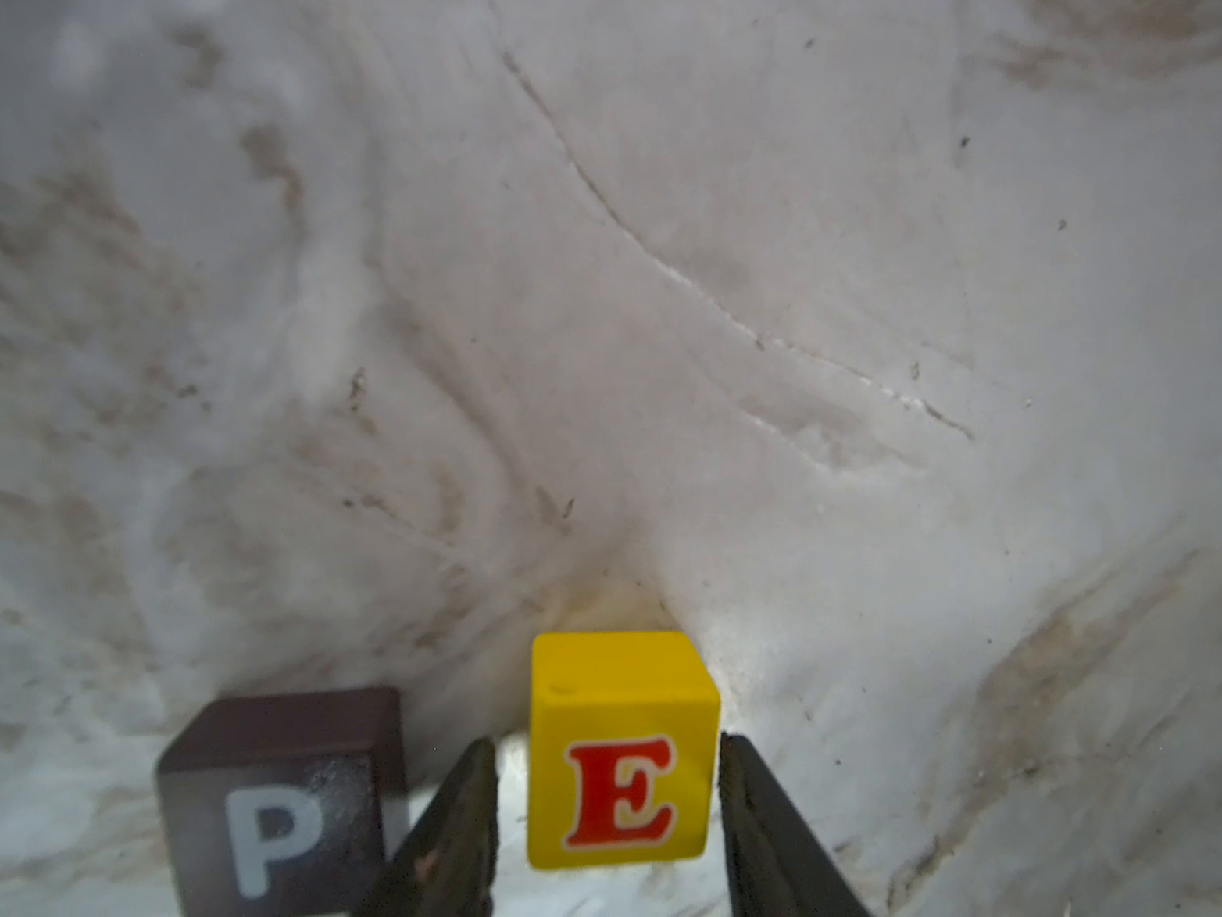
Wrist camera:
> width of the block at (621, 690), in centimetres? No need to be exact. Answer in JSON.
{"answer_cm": 3}
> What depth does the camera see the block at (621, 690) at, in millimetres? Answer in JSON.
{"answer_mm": 79}
